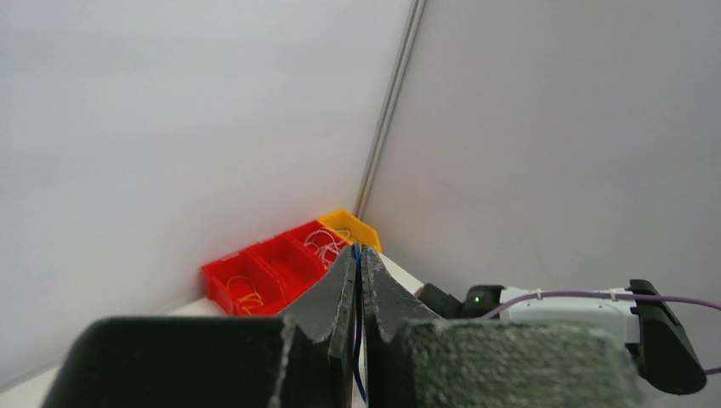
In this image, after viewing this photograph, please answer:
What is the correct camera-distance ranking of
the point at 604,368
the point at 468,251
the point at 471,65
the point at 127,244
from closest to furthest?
the point at 604,368 < the point at 127,244 < the point at 471,65 < the point at 468,251

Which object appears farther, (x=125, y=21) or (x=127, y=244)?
(x=127, y=244)

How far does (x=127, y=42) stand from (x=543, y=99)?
2.539 ft

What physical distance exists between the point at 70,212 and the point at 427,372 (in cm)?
71.0

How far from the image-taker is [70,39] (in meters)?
0.466

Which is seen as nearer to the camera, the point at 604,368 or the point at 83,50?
the point at 604,368

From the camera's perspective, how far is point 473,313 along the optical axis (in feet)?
1.819

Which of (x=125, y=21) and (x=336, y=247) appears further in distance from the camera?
(x=336, y=247)

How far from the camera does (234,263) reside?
0.890 metres

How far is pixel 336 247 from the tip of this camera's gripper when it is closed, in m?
0.879

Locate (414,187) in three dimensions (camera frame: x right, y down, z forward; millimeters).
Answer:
(140, -57, 1067)

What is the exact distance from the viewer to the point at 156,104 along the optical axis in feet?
1.920

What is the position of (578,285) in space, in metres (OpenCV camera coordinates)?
(0.495, 0.182, 0.853)

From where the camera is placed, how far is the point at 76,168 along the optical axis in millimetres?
545

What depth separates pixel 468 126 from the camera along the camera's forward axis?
3.001ft

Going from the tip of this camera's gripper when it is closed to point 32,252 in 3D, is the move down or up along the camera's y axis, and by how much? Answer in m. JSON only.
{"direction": "down", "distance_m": 0.050}

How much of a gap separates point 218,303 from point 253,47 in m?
0.548

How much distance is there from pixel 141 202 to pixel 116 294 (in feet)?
0.662

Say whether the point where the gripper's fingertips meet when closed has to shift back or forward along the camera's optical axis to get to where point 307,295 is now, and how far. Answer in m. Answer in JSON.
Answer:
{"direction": "back", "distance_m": 0.059}

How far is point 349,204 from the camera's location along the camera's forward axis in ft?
3.889

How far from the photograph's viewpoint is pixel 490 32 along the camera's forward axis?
0.827 metres

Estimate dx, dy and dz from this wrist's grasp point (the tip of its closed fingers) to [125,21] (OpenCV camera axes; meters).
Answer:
(-0.327, -0.272, 0.349)

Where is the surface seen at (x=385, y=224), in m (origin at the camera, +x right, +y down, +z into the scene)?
(0.062, 0.056, 1.173)

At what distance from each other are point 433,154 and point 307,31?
1.483 ft

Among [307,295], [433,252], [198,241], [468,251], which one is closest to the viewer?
[307,295]

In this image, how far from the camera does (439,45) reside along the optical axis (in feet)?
2.978

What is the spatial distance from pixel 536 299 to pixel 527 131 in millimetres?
461
